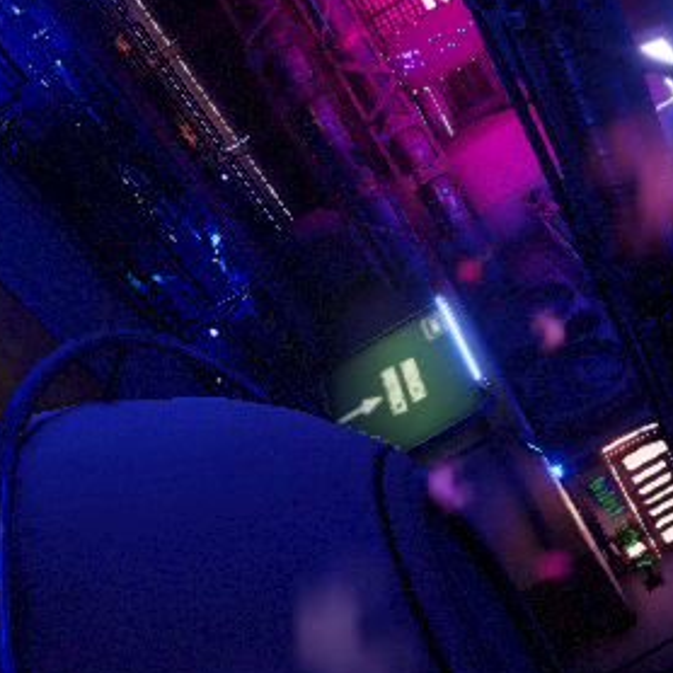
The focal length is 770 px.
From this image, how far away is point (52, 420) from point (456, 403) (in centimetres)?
1934

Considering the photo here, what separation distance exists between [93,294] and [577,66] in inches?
421

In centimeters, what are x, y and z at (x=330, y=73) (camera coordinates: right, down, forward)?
(15, -1268, 3996)

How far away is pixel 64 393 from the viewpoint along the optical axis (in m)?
13.4

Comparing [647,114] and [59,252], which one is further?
[59,252]

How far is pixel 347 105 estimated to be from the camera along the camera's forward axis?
40.9 meters

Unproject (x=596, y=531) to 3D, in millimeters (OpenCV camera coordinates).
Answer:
(6414, 4817, 17905)

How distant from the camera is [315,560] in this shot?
4.72 metres

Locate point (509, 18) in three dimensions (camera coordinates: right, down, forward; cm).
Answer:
(218, -387, 956)

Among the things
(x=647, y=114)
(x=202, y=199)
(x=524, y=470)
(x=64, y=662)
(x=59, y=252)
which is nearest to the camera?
(x=64, y=662)

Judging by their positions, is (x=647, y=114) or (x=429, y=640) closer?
(x=429, y=640)

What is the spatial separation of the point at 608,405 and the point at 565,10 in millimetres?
17499

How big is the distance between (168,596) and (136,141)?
25.8 metres

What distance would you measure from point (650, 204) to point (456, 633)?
26.4 ft

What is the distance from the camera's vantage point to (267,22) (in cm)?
3447

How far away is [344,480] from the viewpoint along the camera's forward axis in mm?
5497

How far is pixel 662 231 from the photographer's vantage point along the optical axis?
432 inches

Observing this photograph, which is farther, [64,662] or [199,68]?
[199,68]

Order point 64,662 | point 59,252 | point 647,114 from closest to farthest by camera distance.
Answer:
point 64,662
point 647,114
point 59,252

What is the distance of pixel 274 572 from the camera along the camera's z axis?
4551 millimetres

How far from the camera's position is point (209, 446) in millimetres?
5554

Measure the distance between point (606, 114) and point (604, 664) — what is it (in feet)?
47.6

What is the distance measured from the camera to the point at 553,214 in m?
33.7
